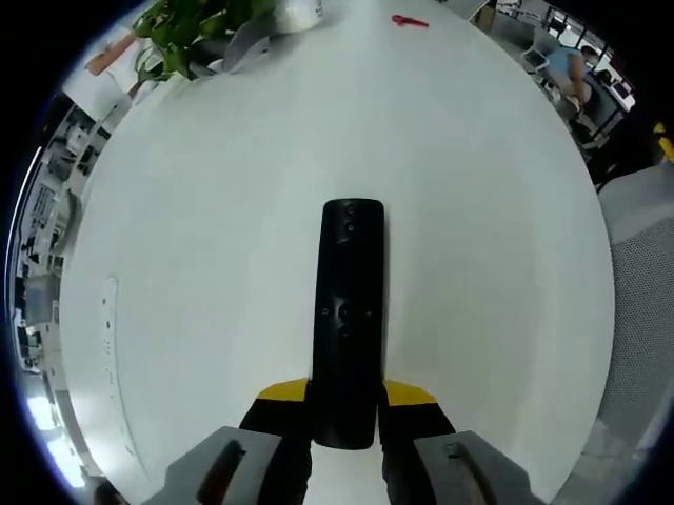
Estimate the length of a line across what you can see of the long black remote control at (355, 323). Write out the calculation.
Actual span: about 3.4 cm
Endpoints: (315, 320), (381, 326)
Span in pixels = sqrt((381 - 315)^2 + (326 - 320)^2) = 66 px
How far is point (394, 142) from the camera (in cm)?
15.2
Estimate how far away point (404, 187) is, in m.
0.144
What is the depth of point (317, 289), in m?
0.119
